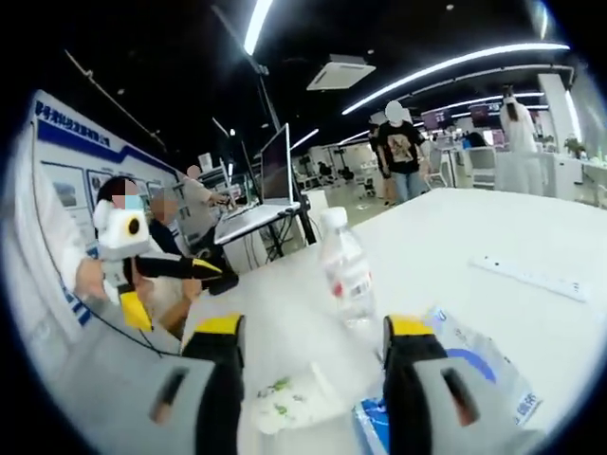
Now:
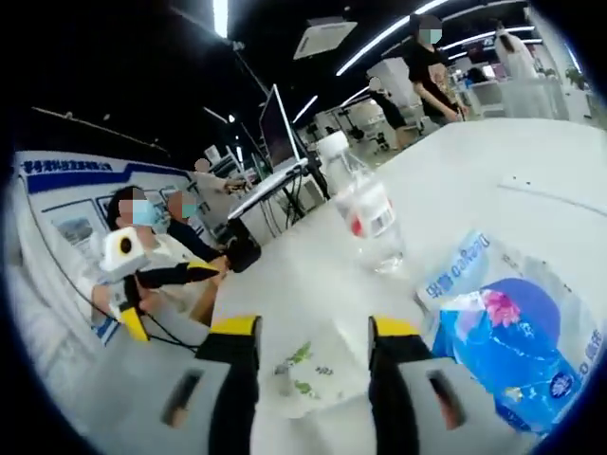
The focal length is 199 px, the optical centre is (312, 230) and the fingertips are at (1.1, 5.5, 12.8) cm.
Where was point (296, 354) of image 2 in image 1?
[276, 384]
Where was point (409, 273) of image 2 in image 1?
[375, 333]
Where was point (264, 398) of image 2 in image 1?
[247, 413]
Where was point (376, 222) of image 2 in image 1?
[355, 289]
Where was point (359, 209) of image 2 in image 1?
[344, 279]
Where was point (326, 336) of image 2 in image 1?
[302, 373]
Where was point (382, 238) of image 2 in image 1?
[358, 301]
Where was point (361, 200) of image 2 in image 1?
[347, 272]
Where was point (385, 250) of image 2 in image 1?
[358, 311]
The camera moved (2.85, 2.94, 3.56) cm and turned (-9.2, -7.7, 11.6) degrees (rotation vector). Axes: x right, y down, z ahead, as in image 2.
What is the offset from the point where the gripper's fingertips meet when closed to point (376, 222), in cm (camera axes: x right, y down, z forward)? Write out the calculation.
Same point in image 1: (355, 289)
Lens distortion: too large to triangulate
Depth ≈ 20.1 cm
Right of the camera ≈ 6.7 cm
Down from the camera ≈ -0.9 cm
Offset = (right, down, depth) − fingertips = (6.7, -0.9, 20.1) − (1.1, 5.5, 12.8) = (5.6, -6.4, 7.3) cm
If I closed now, would that point be between the fingertips? no
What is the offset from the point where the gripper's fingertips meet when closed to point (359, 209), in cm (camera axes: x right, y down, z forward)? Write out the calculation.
Same point in image 1: (344, 279)
Lens distortion: small
Without the rotation = (344, 279) rotated by (9.2, 7.7, -11.6) degrees = (377, 237)
Disparity in y = 237 − 209 = 28 px
Pixels from centre = 237 − 230 = 7 px
Depth = (focal length × move down − pixels from centre × move ahead) ÷ disparity = (199 × 2.94 − 7 × 3.56) ÷ 28 = (585.06 − 24.92) ÷ 28 = 560.14 ÷ 28 = 20.0 cm
Right of the camera ≈ 4.9 cm
Down from the camera ≈ -2.1 cm
Offset = (right, down, depth) − fingertips = (4.9, -2.1, 20.0) − (1.1, 5.5, 12.8) = (3.8, -7.6, 7.2) cm
If I closed now, would that point be between the fingertips? no
